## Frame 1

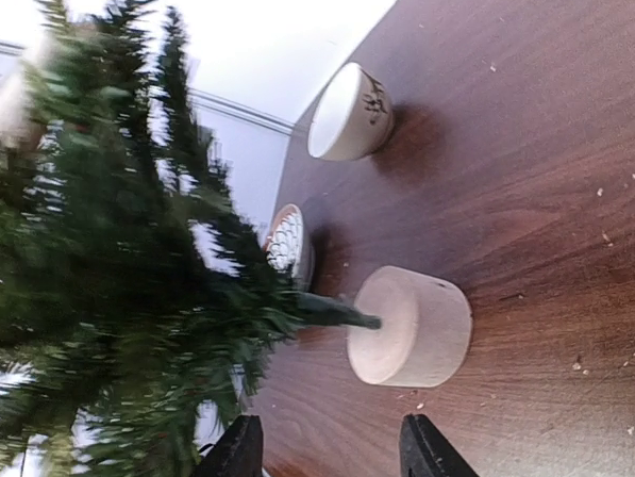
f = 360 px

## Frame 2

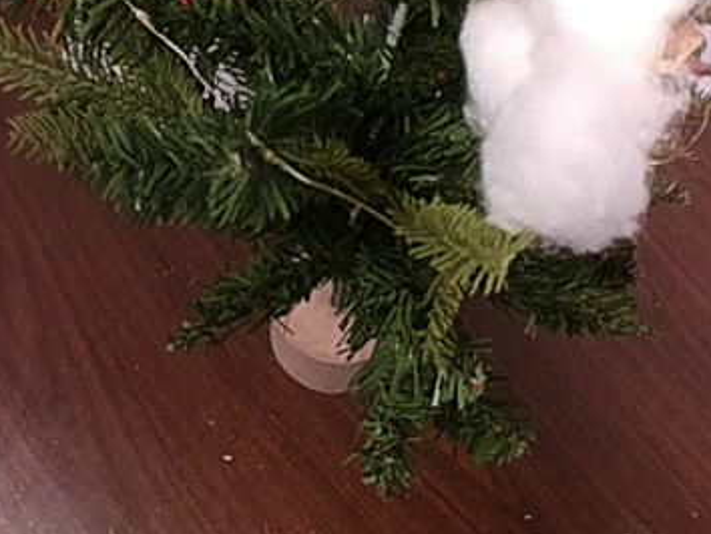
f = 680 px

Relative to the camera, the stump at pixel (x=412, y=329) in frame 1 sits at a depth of 0.195 metres.
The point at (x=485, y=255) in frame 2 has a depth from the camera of 0.118 metres.
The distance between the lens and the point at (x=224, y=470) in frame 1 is 0.065 metres.
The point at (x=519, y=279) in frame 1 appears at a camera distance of 0.187 metres.
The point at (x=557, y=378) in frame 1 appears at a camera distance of 0.144 metres.
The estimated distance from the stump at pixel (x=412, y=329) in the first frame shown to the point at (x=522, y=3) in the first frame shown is 0.273 metres.
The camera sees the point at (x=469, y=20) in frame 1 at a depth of 0.287 metres.
